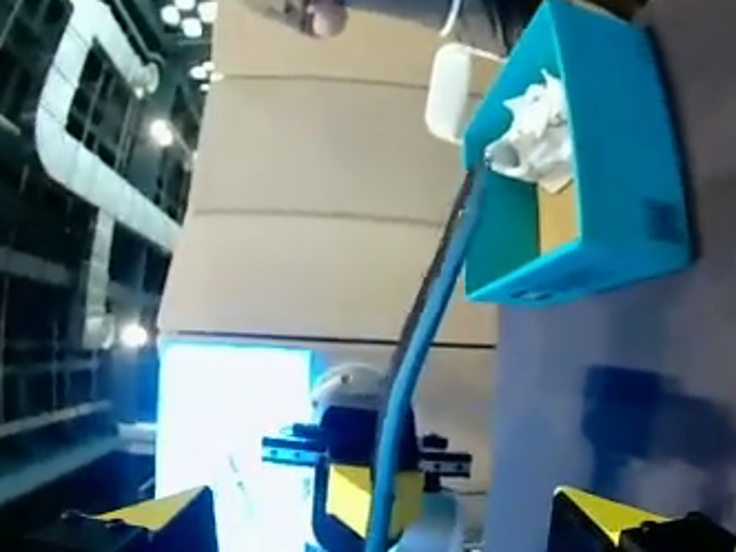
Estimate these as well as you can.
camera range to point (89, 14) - 402 cm
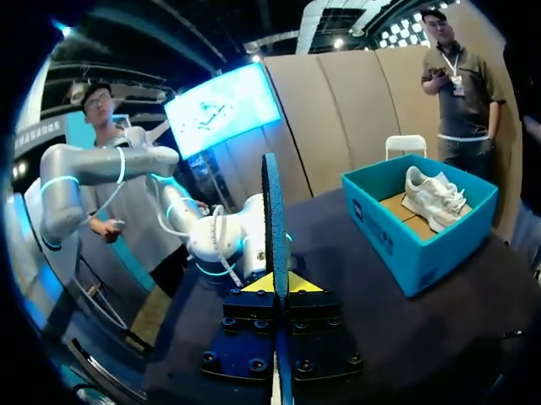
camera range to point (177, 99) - 126 cm
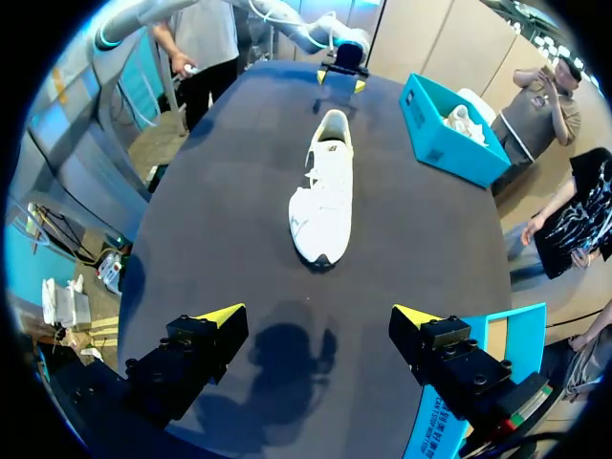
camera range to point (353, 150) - 46 cm
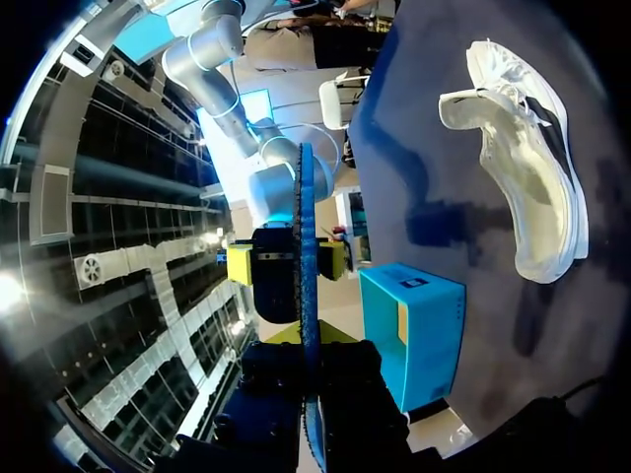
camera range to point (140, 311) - 274 cm
